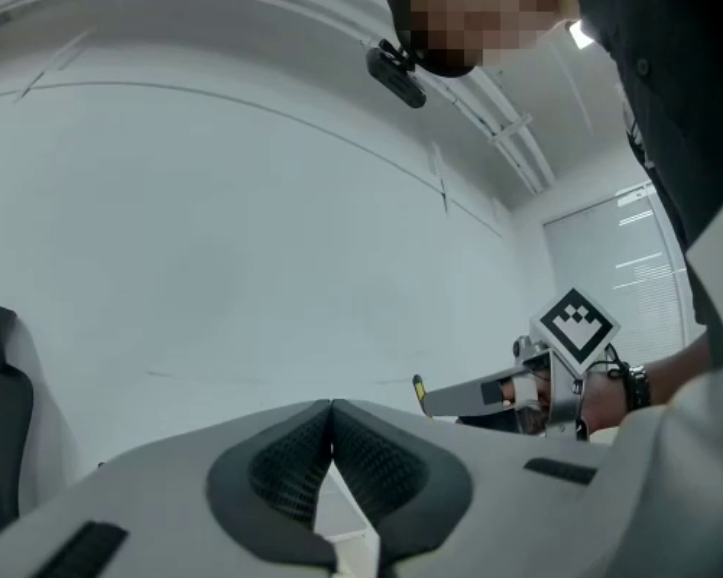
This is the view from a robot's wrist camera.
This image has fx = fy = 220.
- How far is the spot at column 368, row 360 from where the picture was taken?
- About 75.8 centimetres.
- Guess how far the spot at column 182, row 188 is from the lens.
- About 51.0 centimetres.
- Say the depth of the spot at column 268, row 263.
- About 62.9 centimetres.
- How far back from the lens is the spot at column 457, row 289?
- About 117.4 centimetres.
- From the camera's point of view, which is nearer: the spot at column 311, row 223 or the spot at column 255, row 356?
- The spot at column 255, row 356.
